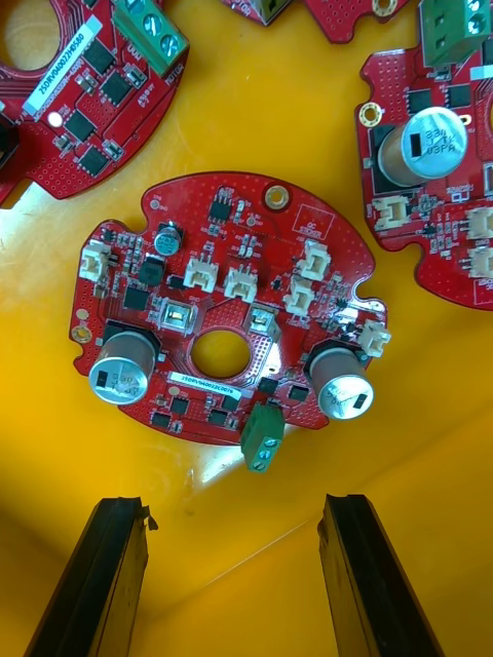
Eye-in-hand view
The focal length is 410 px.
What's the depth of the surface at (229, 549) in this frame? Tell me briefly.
About 16.2 centimeters from the camera.
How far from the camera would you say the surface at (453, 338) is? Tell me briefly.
Roughly 13.7 centimeters from the viewpoint.
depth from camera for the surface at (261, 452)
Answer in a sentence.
I'd say 12.6 centimeters.
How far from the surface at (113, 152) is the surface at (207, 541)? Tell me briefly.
About 14.6 centimeters, straight-line.
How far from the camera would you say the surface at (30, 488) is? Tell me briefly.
14.7 centimeters.
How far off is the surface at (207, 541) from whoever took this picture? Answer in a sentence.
I'd say 16.1 centimeters.
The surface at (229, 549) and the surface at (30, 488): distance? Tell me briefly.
Best guess: 8.1 centimeters.
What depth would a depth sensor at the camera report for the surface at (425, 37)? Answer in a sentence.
The depth is 10.1 centimeters.
